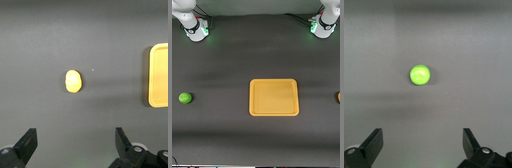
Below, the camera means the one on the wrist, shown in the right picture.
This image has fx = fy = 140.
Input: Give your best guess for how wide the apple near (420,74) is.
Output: 0.078m.
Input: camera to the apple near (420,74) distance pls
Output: 0.496m.
